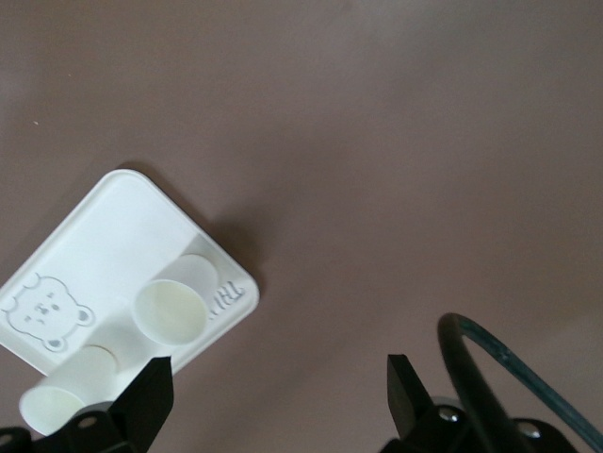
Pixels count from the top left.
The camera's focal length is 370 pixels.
tcp to the cup at (171, 311) along the approach axis, how far
Reply in plain English. Still 21.2 cm.
Before grasping the cup at (171, 311), should you move the gripper right? (Y/N) N
